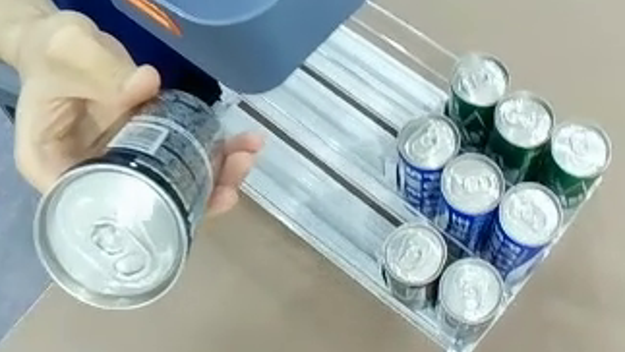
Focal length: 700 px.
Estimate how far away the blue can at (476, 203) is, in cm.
56.5
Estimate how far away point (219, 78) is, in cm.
46.1
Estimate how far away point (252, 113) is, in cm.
75.0
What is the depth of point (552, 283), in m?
0.657
